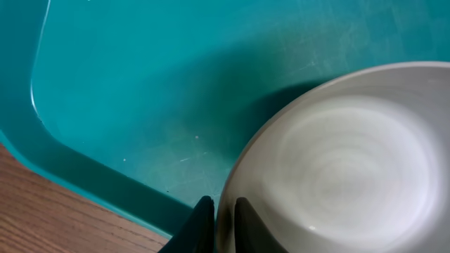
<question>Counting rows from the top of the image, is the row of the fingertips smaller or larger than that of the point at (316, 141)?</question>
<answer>larger</answer>
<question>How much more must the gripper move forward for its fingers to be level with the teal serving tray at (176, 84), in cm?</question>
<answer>~5.1 centimeters</answer>
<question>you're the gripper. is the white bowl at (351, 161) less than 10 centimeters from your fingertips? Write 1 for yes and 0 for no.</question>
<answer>1</answer>
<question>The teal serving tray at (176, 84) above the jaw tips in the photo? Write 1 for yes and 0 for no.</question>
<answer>1</answer>
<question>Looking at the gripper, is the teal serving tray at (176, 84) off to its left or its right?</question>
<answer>left</answer>
